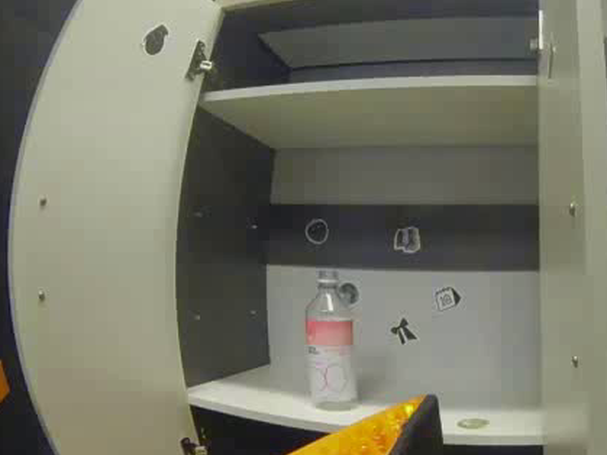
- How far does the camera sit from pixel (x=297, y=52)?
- 85.3 centimetres
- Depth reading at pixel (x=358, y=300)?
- 84.1 centimetres
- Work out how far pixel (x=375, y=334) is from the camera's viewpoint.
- 82.2 centimetres
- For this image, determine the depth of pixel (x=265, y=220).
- 93.6 centimetres
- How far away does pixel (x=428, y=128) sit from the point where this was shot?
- 72.0 centimetres
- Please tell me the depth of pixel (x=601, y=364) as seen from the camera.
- 19.0 centimetres
